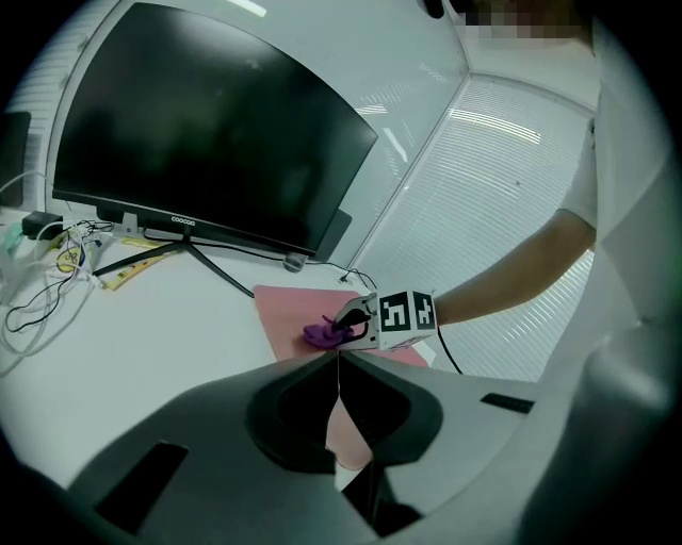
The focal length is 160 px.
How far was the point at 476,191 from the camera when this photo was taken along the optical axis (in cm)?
54.0

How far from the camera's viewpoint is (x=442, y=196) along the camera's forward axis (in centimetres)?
64.9

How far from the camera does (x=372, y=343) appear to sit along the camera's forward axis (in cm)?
25.9

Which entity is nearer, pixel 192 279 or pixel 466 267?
pixel 192 279

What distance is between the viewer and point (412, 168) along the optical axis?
0.72 meters

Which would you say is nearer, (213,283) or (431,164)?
(213,283)

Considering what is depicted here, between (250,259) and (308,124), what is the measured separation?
1.267ft

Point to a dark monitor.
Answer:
[203, 128]

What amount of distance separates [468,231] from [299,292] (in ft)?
2.34

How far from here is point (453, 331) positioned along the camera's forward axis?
0.57 meters

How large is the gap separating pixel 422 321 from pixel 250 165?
371mm

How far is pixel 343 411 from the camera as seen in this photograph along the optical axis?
0.21 metres

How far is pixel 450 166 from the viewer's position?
620 mm

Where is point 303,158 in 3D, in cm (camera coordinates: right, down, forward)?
(-7.0, -22.8, 27.6)

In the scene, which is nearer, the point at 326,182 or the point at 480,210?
the point at 326,182

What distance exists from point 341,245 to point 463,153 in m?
0.79

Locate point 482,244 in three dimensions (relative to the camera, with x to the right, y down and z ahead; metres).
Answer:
(0.591, -0.115, 0.526)

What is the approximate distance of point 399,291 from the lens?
211 millimetres
